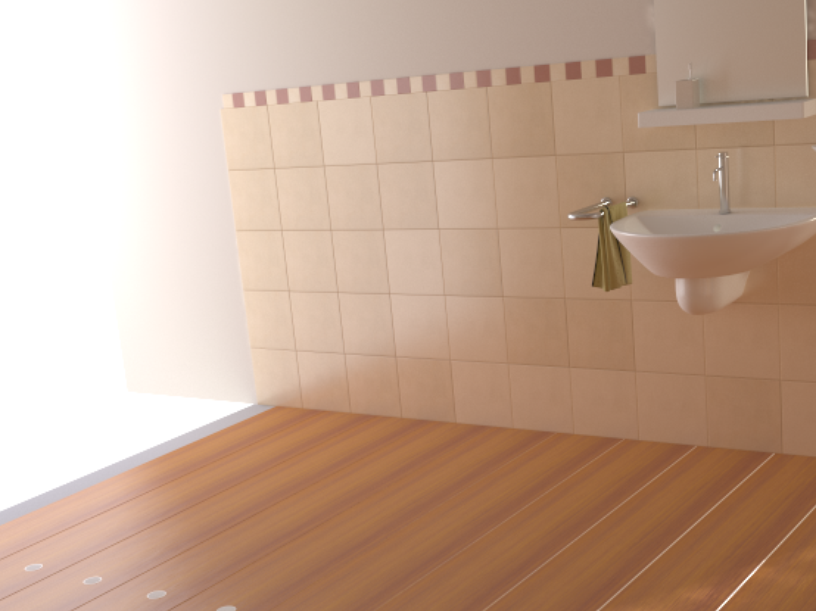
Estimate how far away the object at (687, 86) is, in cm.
434.6
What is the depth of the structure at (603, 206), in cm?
454.8
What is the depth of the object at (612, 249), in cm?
454.1
